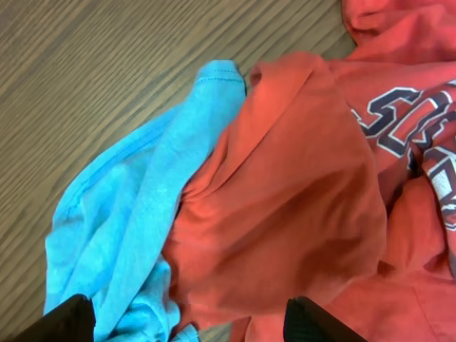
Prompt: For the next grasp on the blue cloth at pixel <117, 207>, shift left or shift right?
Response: Left

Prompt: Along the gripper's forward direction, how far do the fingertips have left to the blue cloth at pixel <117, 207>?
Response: 15.3 centimeters

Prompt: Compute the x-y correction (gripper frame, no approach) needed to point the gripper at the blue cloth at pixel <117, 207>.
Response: 5.3 centimeters to the left, 4.7 centimeters down

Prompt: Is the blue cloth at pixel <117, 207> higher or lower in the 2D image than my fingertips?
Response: Higher

